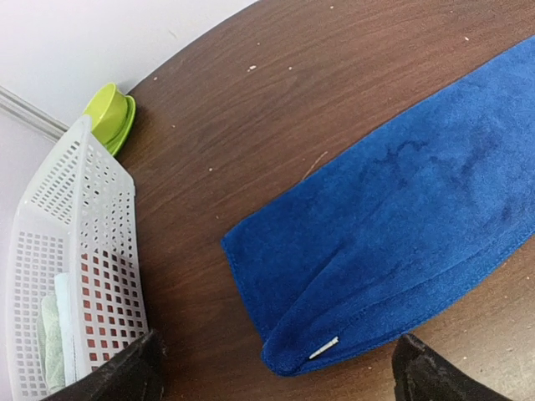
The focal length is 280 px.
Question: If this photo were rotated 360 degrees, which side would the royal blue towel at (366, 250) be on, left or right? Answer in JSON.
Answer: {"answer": "right"}

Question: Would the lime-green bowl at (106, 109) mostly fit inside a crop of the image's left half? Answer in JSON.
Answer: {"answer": "yes"}

